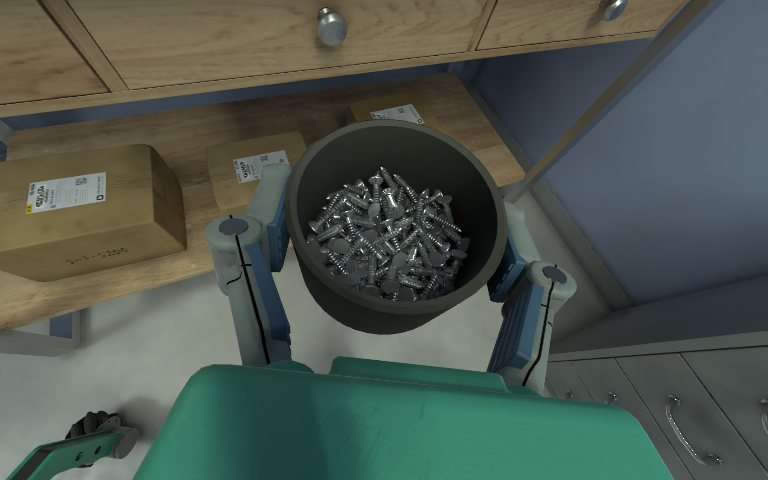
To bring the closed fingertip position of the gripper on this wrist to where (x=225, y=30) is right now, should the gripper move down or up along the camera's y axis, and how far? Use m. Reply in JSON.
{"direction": "up", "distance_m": 0.208}

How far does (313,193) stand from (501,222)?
0.08 meters

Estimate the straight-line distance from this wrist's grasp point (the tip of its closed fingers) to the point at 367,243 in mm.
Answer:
17

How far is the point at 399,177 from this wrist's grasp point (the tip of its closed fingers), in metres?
0.03

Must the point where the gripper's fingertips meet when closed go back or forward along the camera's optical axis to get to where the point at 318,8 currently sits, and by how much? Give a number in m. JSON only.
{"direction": "forward", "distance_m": 0.190}

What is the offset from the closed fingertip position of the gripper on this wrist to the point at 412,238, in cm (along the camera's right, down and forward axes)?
(0.9, 1.1, 0.6)

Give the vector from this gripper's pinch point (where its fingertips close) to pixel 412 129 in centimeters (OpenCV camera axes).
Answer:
(0.8, -3.7, -0.1)

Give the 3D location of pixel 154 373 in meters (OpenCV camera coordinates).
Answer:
(-0.637, 0.371, 0.800)

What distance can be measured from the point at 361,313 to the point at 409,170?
8.1 centimetres

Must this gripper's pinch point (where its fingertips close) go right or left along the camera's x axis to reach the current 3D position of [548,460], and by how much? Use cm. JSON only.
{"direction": "right", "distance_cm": 1.8}

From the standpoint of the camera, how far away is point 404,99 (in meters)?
0.82

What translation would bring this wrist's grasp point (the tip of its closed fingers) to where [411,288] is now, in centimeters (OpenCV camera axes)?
(0.8, 3.4, 0.5)

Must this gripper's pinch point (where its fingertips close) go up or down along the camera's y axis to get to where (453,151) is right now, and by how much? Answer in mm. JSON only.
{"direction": "up", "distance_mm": 27}

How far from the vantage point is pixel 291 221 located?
0.10 meters

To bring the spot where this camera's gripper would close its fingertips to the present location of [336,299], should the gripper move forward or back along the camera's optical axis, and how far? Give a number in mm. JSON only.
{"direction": "back", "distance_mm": 29}

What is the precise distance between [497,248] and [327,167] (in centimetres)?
7.8

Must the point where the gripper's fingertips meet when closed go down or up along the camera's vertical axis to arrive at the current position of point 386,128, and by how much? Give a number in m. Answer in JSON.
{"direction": "up", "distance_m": 0.037}

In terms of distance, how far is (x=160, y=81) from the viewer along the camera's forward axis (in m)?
0.32

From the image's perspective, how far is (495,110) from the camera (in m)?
1.36

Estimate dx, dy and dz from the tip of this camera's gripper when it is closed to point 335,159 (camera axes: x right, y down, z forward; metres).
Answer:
(-0.026, -0.024, 0.001)
